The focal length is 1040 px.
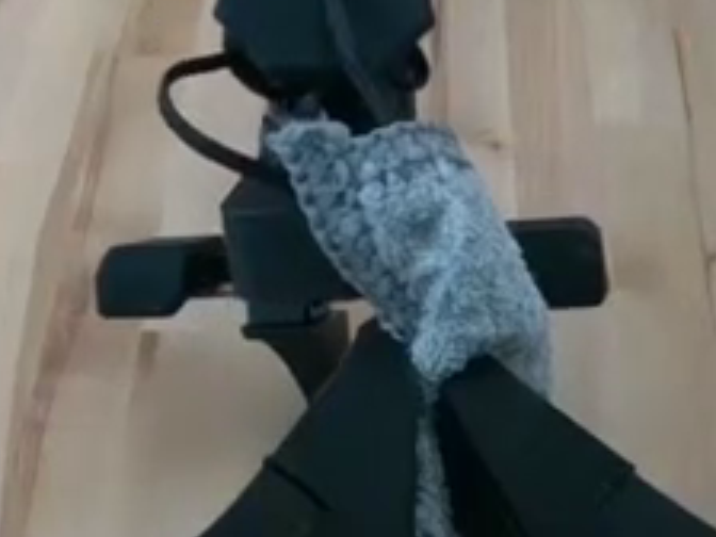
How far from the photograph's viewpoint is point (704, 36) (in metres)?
0.58

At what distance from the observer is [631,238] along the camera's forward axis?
1.675 ft

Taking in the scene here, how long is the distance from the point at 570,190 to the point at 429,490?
448mm

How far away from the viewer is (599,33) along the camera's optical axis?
1.919 feet

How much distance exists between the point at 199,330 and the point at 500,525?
411 millimetres

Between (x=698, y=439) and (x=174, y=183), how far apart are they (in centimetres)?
27.5

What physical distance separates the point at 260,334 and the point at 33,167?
0.709ft

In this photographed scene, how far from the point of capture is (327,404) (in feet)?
0.29

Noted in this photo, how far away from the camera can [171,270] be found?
0.39 m

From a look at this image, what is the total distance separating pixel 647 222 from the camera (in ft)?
1.69

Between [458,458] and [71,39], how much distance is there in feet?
1.76

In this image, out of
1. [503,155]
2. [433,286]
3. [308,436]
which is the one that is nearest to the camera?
[308,436]

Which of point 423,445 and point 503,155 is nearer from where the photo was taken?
point 423,445

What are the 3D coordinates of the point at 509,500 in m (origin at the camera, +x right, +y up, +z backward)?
(0.010, -0.016, -0.073)

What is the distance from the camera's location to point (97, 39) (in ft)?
1.89

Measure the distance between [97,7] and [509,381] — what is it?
1.786 ft

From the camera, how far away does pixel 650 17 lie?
592mm

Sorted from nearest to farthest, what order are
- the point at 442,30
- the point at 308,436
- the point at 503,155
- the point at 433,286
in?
the point at 308,436
the point at 433,286
the point at 503,155
the point at 442,30

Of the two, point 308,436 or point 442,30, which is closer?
point 308,436

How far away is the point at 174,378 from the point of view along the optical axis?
1.527 feet

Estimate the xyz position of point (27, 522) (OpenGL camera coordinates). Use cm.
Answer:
(-13.7, -10.4, -42.9)

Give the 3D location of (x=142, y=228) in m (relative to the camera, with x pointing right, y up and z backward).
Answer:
(-0.107, 0.020, -0.508)
